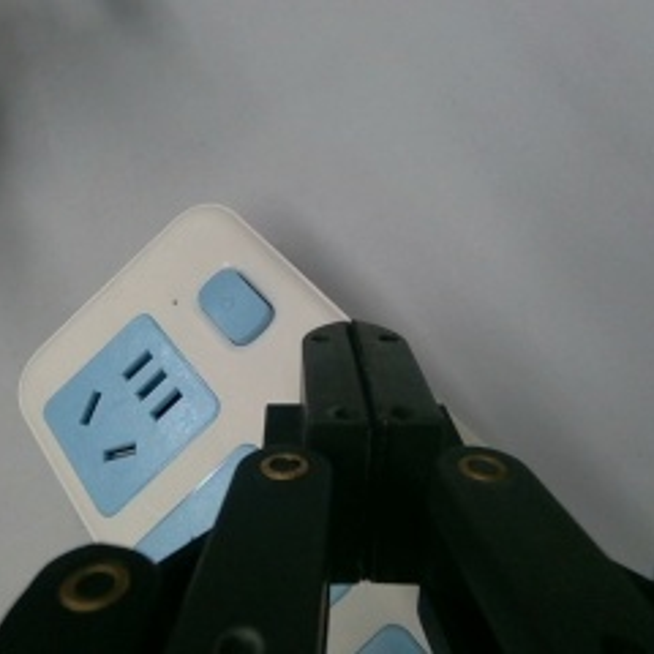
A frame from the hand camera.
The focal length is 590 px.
[request] What's the minimum gripper opening that fits around the blue button in cm? Round it. Leave out the unit.
[reply] 1
[request] Tell me the distance from the viewpoint to the blue button. (Unit: cm) Round it. Leave out the unit.
[reply] 13
